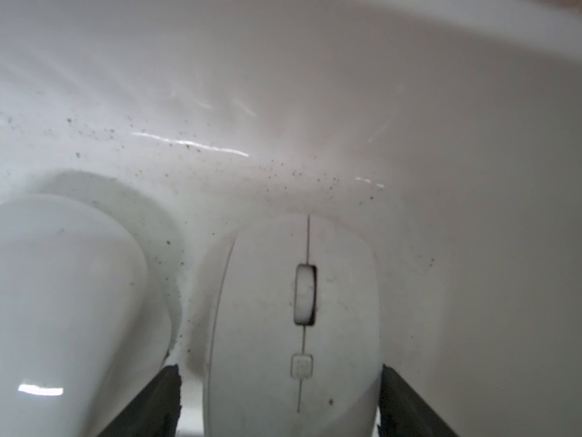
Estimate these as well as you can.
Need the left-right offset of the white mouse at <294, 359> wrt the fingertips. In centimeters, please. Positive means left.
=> -0.4
